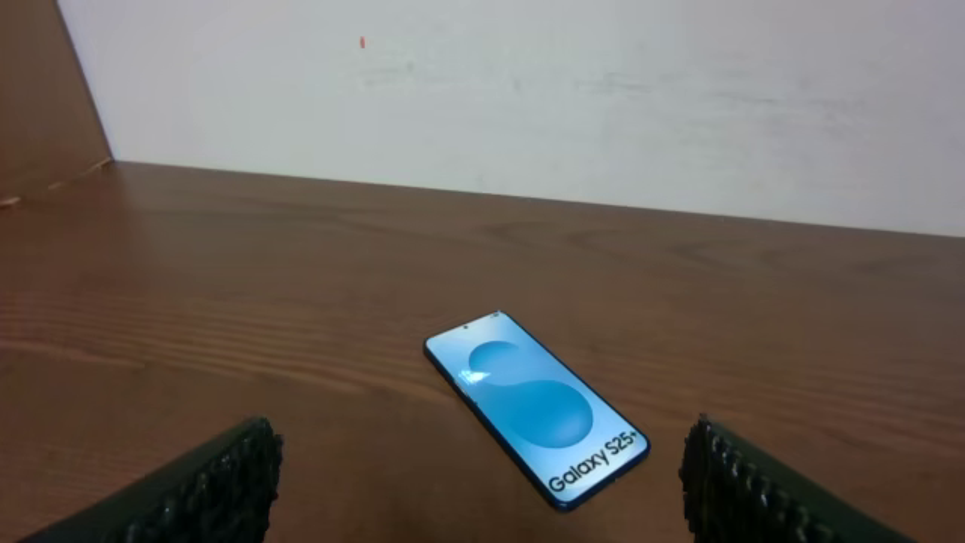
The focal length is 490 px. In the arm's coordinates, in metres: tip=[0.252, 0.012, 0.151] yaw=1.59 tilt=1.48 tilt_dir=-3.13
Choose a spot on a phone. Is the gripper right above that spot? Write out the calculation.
Phone: at (570, 442)
Going straight down, the gripper lands: below the picture
Gap right in the picture: about 0.060 m
Gap up in the picture: about 0.130 m
Picture right, in the arm's axes = (cos(yaw), sin(yaw)) = (cos(1.59), sin(1.59)) = (-0.019, 1.000)
Picture up, in the arm's axes = (-sin(yaw), cos(yaw)) = (-1.000, -0.019)
Move = gap right * picture right + gap up * picture up = 0.060 * (-0.019, 1.000) + 0.130 * (-1.000, -0.019) = (-0.131, 0.058) m
New position = tip + move = (0.252, 0.012) + (-0.131, 0.058) = (0.121, 0.070) m
Distance to move = sqrt((-0.131)^2 + 0.058^2) = 0.143 m
Lined up (within 0.02 m)? 0.143 >= 0.02, so no
